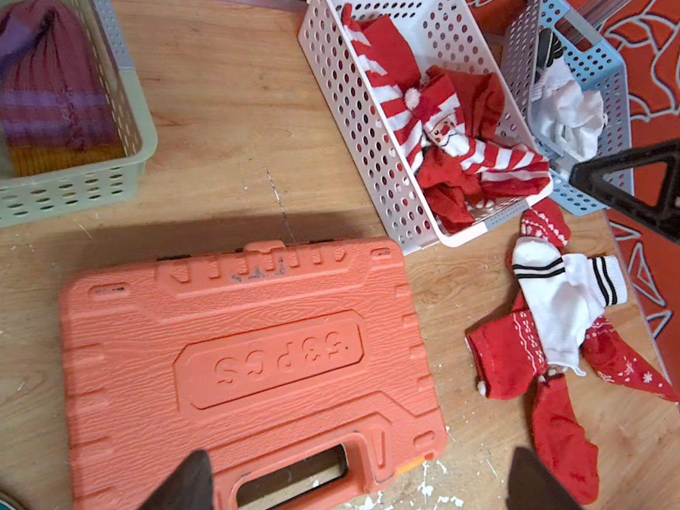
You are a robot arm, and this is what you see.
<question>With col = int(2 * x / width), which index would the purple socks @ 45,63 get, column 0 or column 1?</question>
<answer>column 0</answer>
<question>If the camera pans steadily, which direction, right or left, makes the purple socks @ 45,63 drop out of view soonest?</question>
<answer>right</answer>
